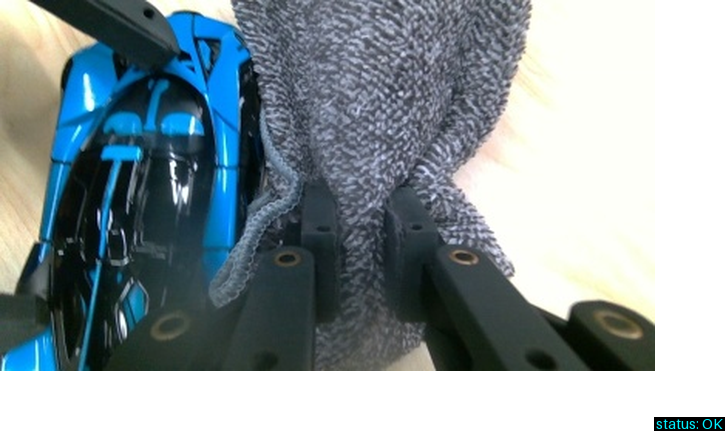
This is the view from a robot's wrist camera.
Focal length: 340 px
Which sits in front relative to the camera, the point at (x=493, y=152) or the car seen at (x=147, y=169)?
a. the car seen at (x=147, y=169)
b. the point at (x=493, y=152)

a

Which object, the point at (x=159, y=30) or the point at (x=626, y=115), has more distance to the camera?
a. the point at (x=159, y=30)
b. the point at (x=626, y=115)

b

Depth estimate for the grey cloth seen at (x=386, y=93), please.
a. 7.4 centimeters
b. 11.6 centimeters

a

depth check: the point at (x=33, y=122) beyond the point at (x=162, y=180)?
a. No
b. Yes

b

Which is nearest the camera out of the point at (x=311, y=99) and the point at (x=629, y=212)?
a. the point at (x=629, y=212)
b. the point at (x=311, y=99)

b

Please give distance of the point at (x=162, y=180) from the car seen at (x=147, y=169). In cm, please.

0.5 centimeters

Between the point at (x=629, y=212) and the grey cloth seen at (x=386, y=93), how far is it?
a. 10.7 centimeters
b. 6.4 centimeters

a

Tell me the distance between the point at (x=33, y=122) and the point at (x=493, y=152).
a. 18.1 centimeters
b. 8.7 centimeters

a

